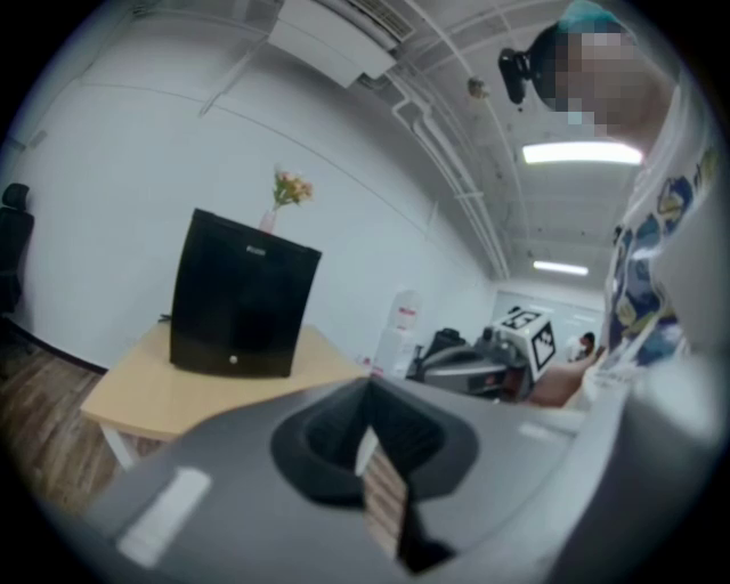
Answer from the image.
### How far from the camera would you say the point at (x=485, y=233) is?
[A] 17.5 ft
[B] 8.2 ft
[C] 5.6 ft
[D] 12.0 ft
B

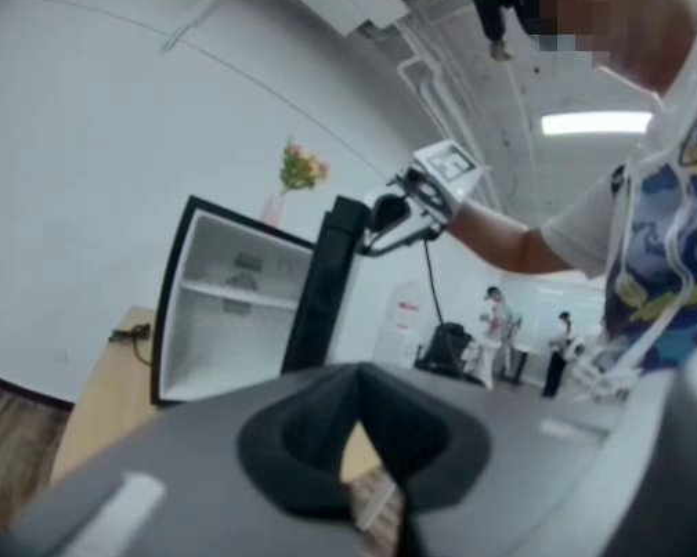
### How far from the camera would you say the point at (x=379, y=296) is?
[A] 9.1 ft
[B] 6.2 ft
B

